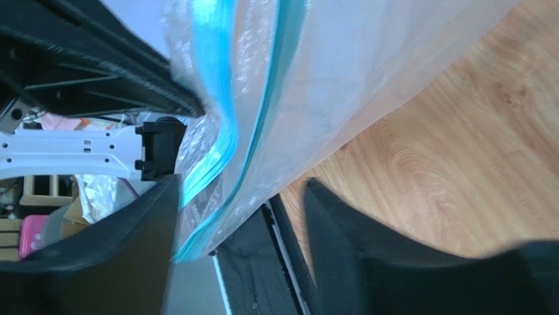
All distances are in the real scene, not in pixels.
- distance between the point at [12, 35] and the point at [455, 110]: 350 millimetres
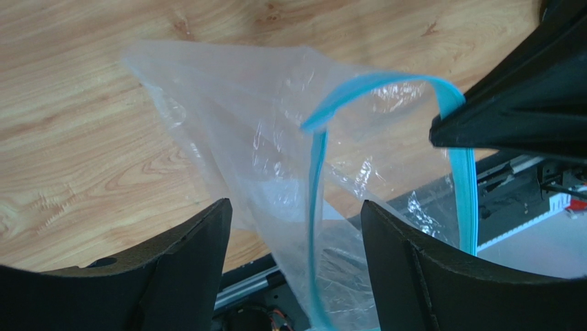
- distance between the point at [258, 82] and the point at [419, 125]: 221 millimetres
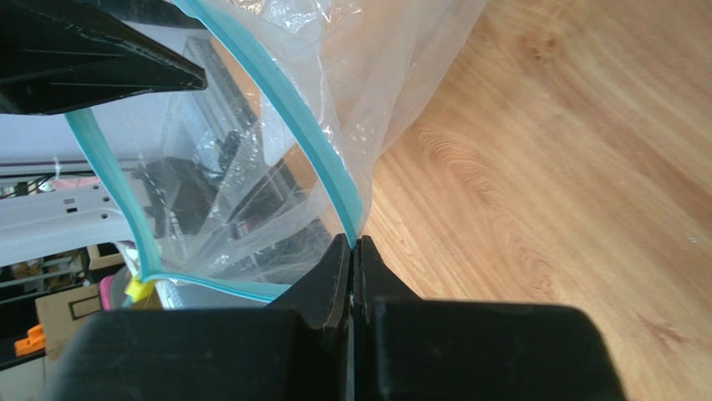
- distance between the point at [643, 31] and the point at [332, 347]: 261 millimetres
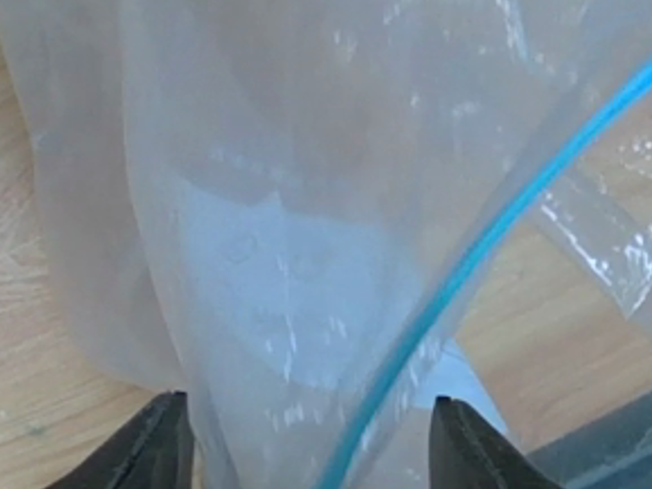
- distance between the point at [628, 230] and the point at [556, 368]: 62 millimetres
